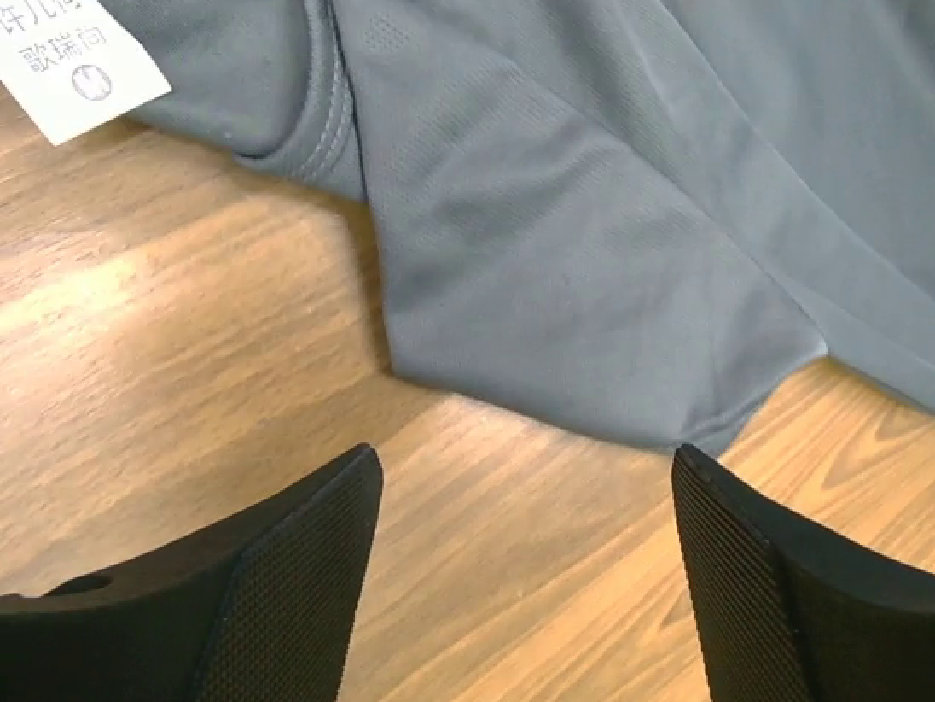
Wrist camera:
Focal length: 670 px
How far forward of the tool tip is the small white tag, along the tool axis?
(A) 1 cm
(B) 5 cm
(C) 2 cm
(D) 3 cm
(B) 5 cm
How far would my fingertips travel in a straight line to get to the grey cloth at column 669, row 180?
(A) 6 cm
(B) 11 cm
(B) 11 cm
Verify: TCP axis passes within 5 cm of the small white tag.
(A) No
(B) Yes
(A) No
